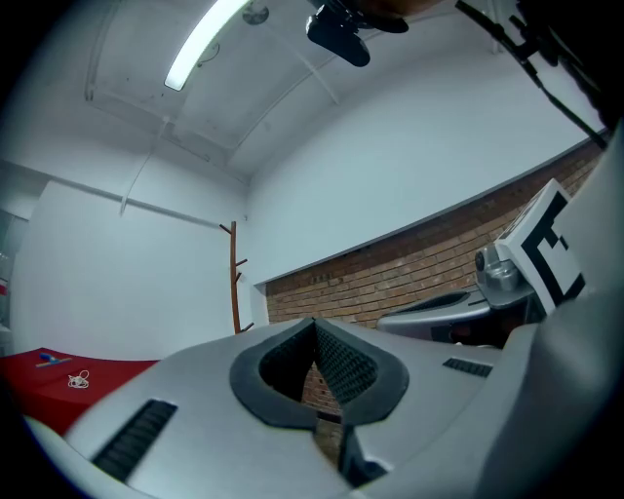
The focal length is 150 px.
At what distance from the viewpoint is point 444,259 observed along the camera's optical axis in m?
0.660

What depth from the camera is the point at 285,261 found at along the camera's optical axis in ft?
4.028

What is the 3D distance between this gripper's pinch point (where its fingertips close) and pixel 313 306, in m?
1.114

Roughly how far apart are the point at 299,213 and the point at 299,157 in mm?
665

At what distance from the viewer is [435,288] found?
26.13 inches

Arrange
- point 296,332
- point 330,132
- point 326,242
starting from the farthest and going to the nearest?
point 330,132, point 326,242, point 296,332

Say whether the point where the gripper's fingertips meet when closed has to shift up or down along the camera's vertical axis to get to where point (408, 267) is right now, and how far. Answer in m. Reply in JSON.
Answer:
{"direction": "down", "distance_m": 0.057}

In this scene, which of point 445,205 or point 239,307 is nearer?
point 445,205

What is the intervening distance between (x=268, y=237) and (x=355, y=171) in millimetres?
987

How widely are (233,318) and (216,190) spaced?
1.571m

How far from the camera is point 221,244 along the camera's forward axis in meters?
1.433

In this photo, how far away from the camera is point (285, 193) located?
1392 millimetres

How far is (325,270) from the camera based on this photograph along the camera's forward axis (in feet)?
3.739

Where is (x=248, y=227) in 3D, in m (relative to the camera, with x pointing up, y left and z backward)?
(0.267, 0.811, -1.729)

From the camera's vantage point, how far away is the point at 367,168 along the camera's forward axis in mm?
894

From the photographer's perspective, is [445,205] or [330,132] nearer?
[445,205]

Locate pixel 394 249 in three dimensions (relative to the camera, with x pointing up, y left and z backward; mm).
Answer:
(-6, -503, -848)

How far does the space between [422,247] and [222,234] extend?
1799mm

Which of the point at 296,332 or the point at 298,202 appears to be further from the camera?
the point at 298,202

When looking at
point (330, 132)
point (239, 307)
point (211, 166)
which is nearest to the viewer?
point (330, 132)

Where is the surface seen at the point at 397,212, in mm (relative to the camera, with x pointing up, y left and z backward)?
(202, -468, -745)

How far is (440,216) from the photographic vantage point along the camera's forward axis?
27.52 inches

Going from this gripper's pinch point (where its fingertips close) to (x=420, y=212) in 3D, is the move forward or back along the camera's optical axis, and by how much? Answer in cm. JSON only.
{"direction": "forward", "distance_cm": 55.6}

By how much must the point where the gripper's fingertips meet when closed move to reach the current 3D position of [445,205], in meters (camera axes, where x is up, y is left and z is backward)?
(0.278, -0.665, -0.478)

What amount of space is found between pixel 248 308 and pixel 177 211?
120.5cm

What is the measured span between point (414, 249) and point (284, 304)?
1.180 meters

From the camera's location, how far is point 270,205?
4.950ft
